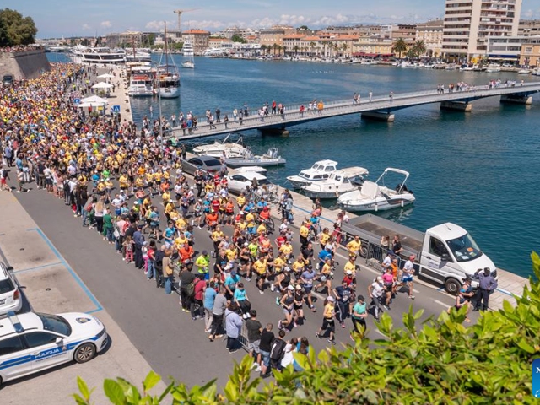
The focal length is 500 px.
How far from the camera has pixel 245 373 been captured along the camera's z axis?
5.06m

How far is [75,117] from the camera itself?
1800 inches

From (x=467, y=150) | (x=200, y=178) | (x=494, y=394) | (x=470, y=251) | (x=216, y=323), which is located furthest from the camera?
(x=467, y=150)

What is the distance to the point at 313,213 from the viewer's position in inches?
856

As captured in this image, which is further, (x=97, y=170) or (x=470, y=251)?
(x=97, y=170)

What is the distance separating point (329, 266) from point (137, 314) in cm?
635

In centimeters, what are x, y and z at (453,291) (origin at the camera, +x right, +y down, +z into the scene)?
(634, 308, 1754)

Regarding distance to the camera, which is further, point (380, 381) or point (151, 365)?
point (151, 365)

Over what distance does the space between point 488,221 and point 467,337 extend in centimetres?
2893

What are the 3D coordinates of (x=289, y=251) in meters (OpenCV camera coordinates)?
(0.69, 1.69, 17.43)

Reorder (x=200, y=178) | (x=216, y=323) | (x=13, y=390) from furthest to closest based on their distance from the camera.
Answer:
1. (x=200, y=178)
2. (x=216, y=323)
3. (x=13, y=390)

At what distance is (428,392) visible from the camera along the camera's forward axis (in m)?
5.16

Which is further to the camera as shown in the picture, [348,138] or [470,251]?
[348,138]

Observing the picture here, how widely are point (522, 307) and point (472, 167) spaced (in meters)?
43.3

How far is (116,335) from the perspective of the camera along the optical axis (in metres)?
13.6

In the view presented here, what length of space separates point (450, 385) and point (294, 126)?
58945 millimetres

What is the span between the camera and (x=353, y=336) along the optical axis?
6.28m

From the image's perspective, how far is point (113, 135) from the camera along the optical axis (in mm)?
39278

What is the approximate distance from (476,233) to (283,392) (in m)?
27.9

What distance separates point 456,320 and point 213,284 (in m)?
8.98

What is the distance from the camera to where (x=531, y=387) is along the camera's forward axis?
5086 millimetres

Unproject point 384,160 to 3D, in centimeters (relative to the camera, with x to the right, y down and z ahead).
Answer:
(1108, -406, 4897)

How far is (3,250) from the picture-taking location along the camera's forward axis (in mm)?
19330
